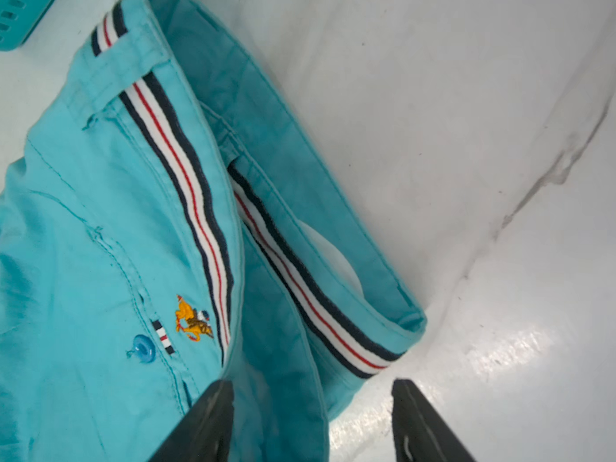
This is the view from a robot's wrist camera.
Prompt: relative position of the waistband @ column 194, row 201 wrt fingertips in gripper coords
[A] right by 5 centimetres, down by 4 centimetres and forward by 5 centimetres
[B] right by 5 centimetres, up by 4 centimetres and forward by 5 centimetres
[C] left by 5 centimetres, down by 4 centimetres and forward by 5 centimetres
[D] left by 5 centimetres, up by 4 centimetres and forward by 5 centimetres
Response: D

